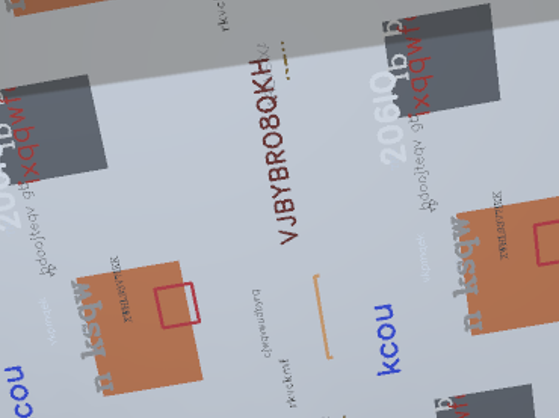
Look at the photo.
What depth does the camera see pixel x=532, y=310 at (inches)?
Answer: 5.5 in
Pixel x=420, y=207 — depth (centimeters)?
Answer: 13.6 cm
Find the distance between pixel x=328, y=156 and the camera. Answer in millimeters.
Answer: 134 mm
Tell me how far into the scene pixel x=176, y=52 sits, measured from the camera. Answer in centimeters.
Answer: 13.1 cm
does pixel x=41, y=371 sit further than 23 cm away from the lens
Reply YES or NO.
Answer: NO
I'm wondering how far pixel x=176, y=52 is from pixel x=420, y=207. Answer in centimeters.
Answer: 4.8 cm
